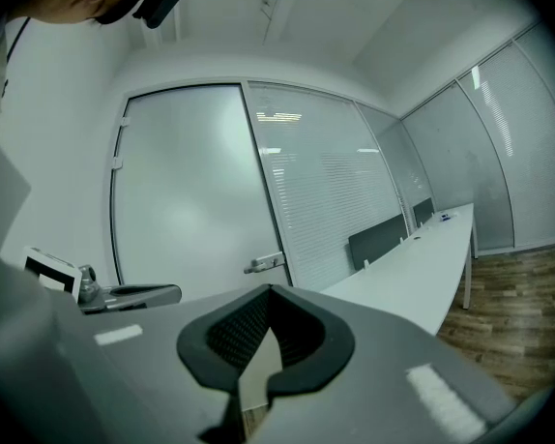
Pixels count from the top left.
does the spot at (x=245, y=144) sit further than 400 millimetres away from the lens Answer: Yep
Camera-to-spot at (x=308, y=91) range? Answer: 1032 millimetres
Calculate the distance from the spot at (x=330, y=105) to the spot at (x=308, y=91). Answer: 236 millimetres
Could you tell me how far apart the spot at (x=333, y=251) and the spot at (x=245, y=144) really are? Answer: 836 millimetres
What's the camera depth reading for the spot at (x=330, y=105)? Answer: 1079 millimetres
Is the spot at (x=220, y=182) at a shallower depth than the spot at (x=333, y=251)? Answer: Yep
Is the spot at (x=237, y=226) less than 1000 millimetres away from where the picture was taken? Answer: Yep
